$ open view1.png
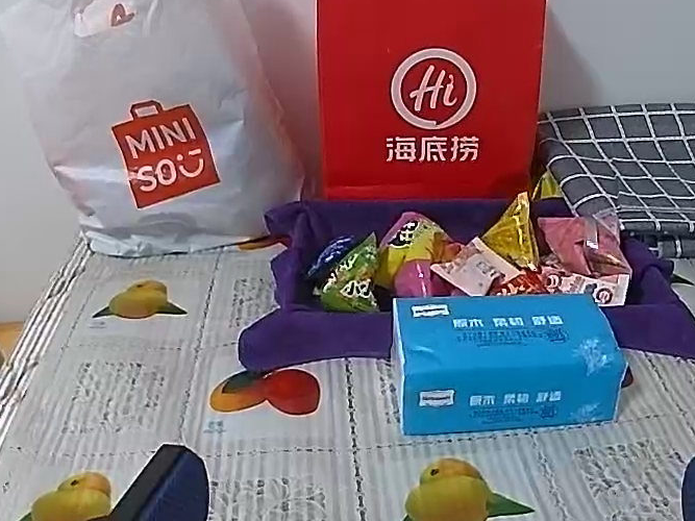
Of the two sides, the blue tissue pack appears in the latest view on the right.
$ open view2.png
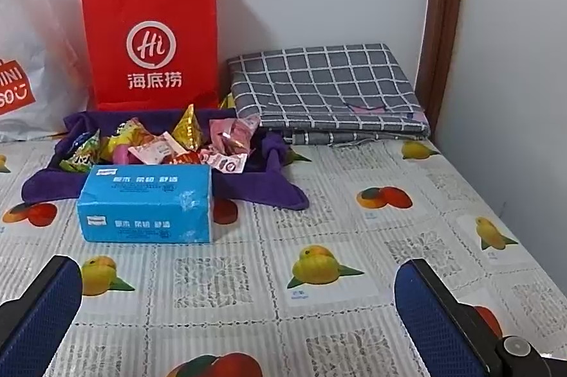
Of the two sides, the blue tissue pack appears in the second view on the left.
